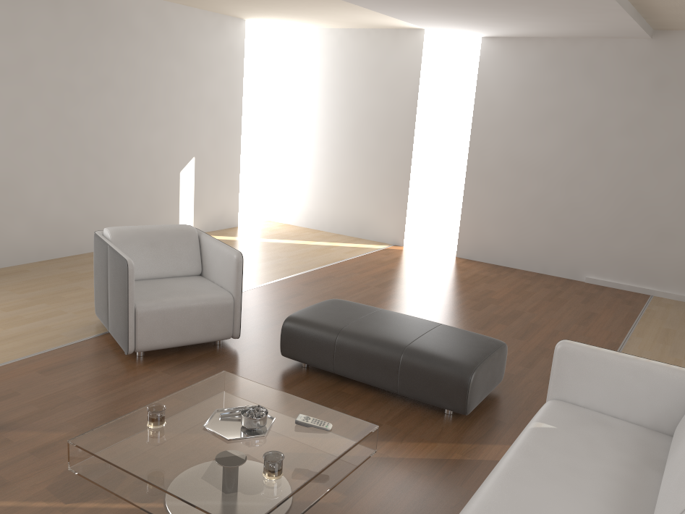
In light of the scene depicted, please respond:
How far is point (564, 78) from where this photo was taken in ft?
22.1

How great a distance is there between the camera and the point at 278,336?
4.63 metres

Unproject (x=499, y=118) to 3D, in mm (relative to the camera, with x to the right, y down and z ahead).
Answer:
(1750, -1544, 7152)

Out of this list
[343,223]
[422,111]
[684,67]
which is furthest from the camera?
[343,223]

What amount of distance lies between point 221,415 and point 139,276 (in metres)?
1.98

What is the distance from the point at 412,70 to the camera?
25.0 feet

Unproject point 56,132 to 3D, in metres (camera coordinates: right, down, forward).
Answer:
(-2.68, -1.16, 6.02)

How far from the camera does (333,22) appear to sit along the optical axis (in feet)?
24.6

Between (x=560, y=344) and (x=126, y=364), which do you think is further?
(x=126, y=364)

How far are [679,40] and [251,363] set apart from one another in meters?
5.10

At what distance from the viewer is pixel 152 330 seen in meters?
4.00

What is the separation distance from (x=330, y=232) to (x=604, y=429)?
19.8 feet

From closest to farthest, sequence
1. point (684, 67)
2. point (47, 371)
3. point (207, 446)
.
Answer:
point (207, 446) → point (47, 371) → point (684, 67)

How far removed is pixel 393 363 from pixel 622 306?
3.40 m

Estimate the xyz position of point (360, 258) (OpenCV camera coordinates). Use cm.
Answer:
(20, 2, 722)

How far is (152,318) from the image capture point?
398 centimetres

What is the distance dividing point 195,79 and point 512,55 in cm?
356

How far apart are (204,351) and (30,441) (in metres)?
1.37

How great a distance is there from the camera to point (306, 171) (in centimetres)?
864

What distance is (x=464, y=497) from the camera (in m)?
2.85

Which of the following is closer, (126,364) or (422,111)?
(126,364)

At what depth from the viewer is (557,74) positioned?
676cm

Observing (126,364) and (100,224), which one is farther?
(100,224)
